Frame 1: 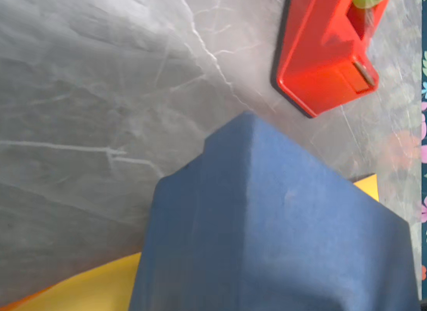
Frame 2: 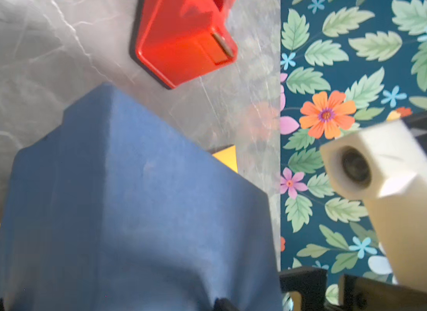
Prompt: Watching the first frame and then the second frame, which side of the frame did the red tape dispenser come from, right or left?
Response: right

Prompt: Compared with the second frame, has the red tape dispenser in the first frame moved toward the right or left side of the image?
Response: right

